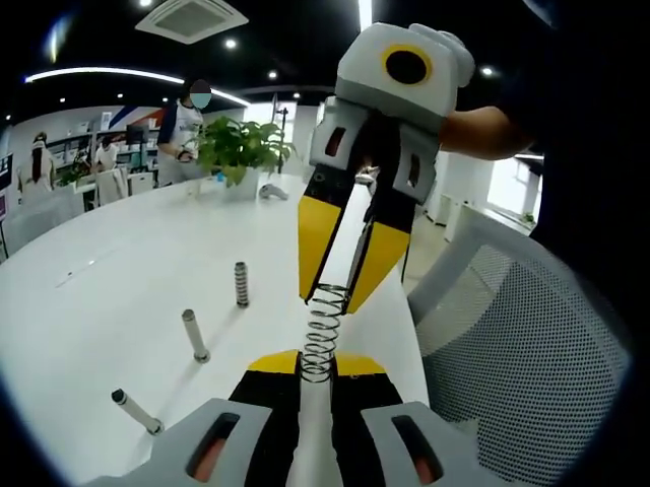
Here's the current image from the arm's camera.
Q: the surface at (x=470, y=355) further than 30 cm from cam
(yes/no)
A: no
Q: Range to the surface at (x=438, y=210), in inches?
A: 162.2
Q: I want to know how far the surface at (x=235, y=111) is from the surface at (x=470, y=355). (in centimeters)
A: 583.4
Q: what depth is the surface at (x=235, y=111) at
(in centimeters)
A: 415.1
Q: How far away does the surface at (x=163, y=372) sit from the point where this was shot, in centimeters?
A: 13.3
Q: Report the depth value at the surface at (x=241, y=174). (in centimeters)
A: 68.3
